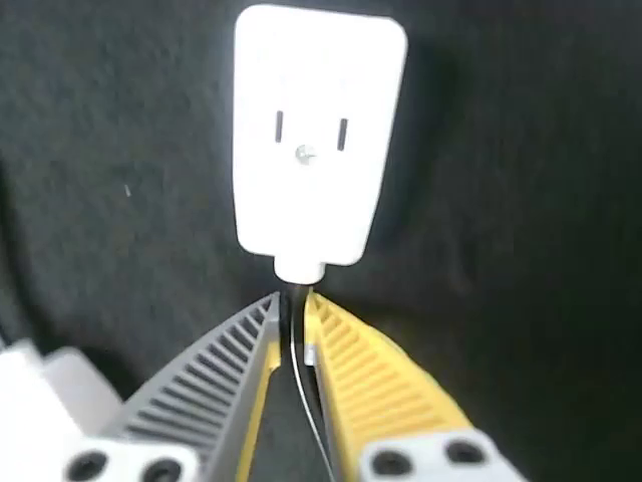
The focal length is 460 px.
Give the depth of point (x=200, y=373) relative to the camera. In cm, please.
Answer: ~9 cm
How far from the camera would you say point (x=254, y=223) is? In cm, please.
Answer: ~10 cm
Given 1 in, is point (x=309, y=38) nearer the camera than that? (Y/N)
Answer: N
